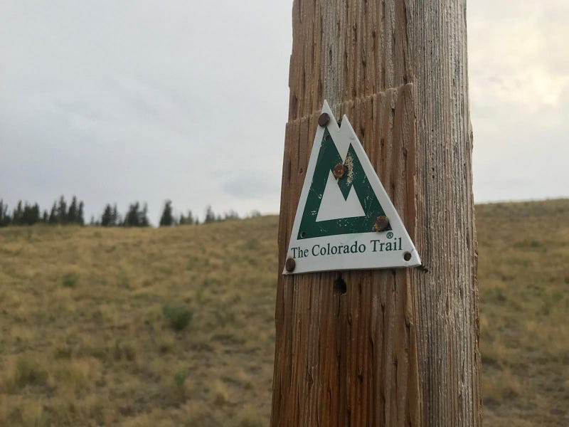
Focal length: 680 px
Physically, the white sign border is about 12.0 cm in length.
